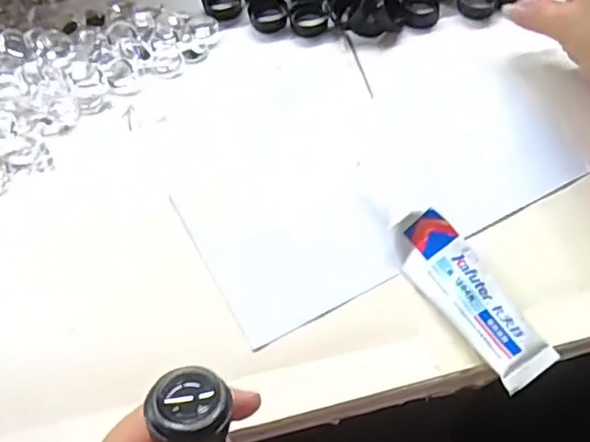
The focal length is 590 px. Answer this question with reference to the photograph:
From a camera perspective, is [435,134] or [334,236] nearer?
[334,236]

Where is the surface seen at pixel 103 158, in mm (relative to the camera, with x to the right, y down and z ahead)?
(-120, -39, 379)

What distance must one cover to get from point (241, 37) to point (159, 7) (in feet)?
0.213

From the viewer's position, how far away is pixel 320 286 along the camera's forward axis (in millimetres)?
330

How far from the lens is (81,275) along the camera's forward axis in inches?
13.21

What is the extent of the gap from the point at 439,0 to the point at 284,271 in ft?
0.809

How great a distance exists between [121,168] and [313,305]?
15.0 centimetres

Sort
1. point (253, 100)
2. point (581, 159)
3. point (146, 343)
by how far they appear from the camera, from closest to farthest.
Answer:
point (146, 343)
point (581, 159)
point (253, 100)

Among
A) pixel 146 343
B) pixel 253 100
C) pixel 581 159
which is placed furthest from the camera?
pixel 253 100

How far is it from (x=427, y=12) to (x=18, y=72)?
0.286 meters

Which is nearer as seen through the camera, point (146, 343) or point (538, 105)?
point (146, 343)

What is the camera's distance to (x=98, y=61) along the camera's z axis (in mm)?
411

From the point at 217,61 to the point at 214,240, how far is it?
0.478ft

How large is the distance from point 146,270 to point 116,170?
0.074m

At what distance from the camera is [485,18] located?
43.6 centimetres

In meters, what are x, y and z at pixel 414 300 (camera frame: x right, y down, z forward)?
(0.066, 0.044, 0.319)

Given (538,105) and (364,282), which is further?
(538,105)

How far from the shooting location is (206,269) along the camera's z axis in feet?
1.093

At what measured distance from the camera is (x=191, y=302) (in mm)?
326

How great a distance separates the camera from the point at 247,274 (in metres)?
0.331

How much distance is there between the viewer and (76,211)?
359mm

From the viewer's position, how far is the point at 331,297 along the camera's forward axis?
326 millimetres

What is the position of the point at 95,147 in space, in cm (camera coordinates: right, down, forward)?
(-12.7, -4.6, 38.4)
